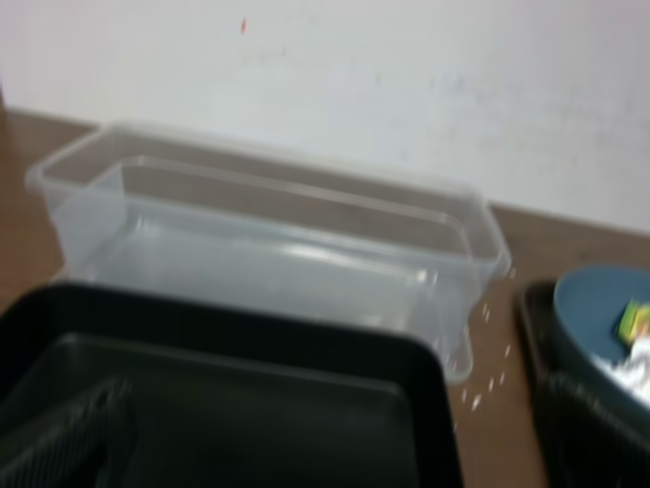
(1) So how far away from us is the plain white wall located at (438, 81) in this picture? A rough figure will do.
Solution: 54 cm
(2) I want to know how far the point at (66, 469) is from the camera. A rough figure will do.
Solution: 7 cm
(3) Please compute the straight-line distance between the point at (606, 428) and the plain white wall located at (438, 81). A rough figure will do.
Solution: 53 cm
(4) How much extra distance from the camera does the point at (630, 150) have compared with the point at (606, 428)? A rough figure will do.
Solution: 48 cm
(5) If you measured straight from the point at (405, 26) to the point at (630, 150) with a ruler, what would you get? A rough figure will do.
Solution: 33 cm
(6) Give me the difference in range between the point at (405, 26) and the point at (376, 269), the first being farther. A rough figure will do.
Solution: 24 cm
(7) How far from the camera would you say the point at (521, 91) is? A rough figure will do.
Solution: 53 cm
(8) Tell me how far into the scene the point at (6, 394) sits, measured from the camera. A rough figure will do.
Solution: 26 cm
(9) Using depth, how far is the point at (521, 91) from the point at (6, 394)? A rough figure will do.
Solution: 58 cm
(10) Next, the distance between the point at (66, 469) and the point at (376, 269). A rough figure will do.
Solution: 22 cm
